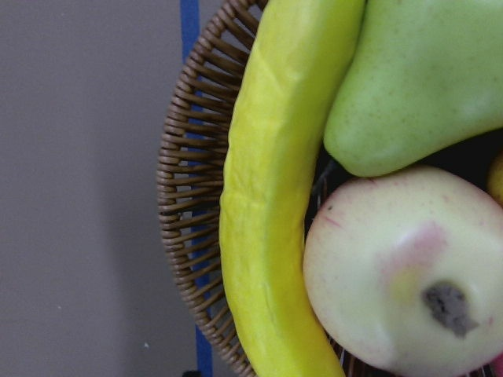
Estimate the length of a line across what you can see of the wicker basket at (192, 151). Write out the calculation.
Physical size ≈ 14.4 cm
Edges: (204, 334), (214, 15)
Size in the image = √((214 − 204)² + (334 − 15)²) = 319 px
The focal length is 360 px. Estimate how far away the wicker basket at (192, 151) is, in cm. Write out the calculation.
Distance from the camera = focal length × physical size / size in the image = 360 × 14.4 / 319 = 16.3 cm
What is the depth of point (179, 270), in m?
0.172
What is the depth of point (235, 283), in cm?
14.4
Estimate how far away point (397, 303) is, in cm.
11.3
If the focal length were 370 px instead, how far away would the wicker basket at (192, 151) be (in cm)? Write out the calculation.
Distance from the camera = focal length × physical size / size in the image = 370 × 14.4 / 319 = 16.7 cm
